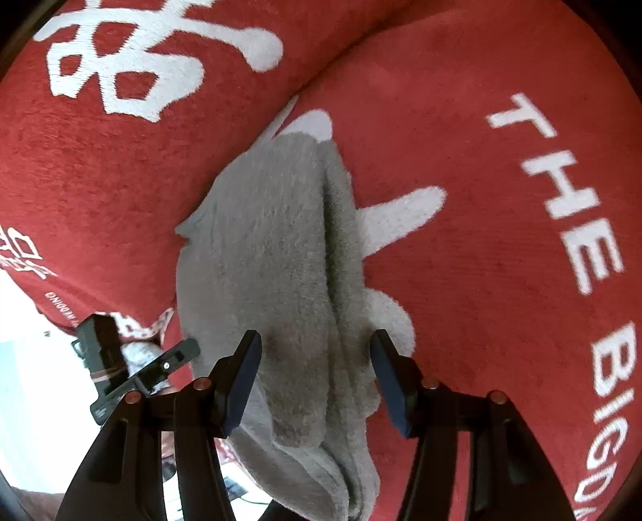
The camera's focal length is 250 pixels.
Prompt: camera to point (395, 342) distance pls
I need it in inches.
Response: 4.8

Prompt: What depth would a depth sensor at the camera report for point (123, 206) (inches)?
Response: 7.2

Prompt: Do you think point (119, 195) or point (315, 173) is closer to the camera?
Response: point (315, 173)

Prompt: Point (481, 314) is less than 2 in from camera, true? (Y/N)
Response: N

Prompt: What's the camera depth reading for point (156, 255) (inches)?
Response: 12.0

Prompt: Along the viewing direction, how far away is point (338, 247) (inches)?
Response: 5.3

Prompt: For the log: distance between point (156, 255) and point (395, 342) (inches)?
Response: 13.3

